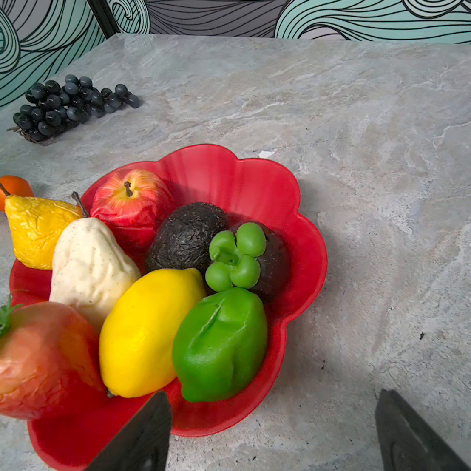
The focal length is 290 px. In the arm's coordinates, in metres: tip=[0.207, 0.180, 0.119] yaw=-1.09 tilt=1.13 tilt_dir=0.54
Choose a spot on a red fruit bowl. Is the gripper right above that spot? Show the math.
Red fruit bowl: pixel (251, 187)
Where the gripper would land: (293, 442)
Offset right in the image ≈ -0.027 m
Offset up in the image ≈ 0.190 m
Image right, in the arm's axes = (cos(yaw), sin(yaw)) = (cos(-1.09), sin(-1.09)) = (0.462, -0.887)
Image up, in the arm's axes = (-sin(yaw), cos(yaw)) = (0.887, 0.462)
Move = offset right × image right + offset up × image up = -0.027 × (0.462, -0.887) + 0.190 × (0.887, 0.462) = (0.156, 0.112) m
Target = tip + move = (0.207, 0.180) + (0.156, 0.112) = (0.363, 0.292) m
Distance to move = √(0.156² + 0.112²) = 0.192 m
Lined up (within 0.02 m)? 0.192 ≥ 0.02, so no
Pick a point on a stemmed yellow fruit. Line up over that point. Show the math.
Stemmed yellow fruit: pixel (38, 217)
Where the gripper would land: (293, 442)
Offset right in the image ≈ -0.181 m
Offset up in the image ≈ 0.131 m
Image right, in the arm's axes = (cos(yaw), sin(yaw)) = (cos(-1.09), sin(-1.09)) = (0.462, -0.887)
Image up, in the arm's axes = (-sin(yaw), cos(yaw)) = (0.887, 0.462)
Move = offset right × image right + offset up × image up = -0.181 × (0.462, -0.887) + 0.131 × (0.887, 0.462) = (0.033, 0.221) m
Target = tip + move = (0.207, 0.180) + (0.033, 0.221) = (0.240, 0.401) m
Distance to move = √(0.033² + 0.221²) = 0.223 m
Lined up before moving (within 0.02 m)? 0.223 ≥ 0.02, so no
